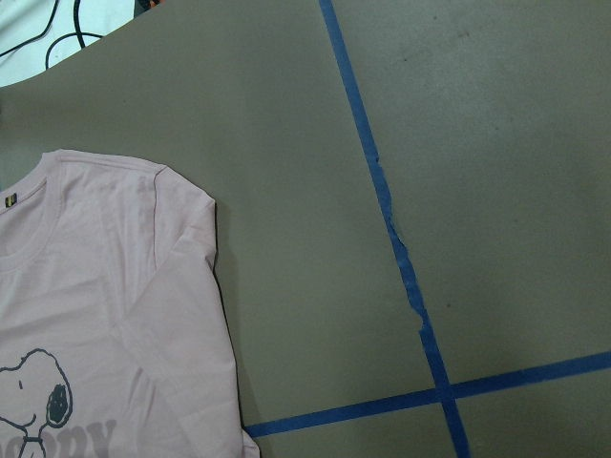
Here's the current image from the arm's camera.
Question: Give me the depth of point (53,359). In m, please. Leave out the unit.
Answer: 0.429

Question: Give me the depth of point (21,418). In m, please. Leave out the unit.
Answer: 0.436

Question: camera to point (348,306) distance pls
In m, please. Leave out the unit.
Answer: 0.337

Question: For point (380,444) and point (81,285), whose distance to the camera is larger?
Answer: point (81,285)

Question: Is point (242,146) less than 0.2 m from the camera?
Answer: no

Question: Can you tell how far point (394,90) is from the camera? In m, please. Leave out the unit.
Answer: 0.342

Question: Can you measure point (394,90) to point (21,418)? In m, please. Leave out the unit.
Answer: 0.469

